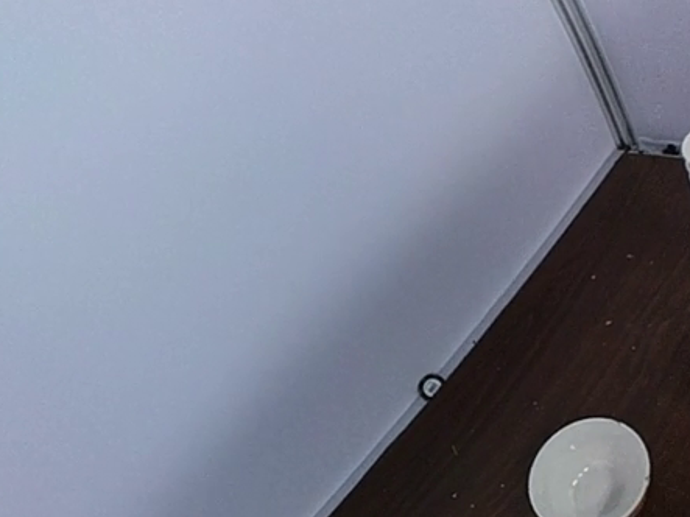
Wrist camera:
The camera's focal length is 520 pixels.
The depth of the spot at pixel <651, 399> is 0.471 m.
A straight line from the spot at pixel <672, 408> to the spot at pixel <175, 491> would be 0.572 m long.
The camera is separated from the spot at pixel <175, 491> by 0.567 m.
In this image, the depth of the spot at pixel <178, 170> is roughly 0.518 m.
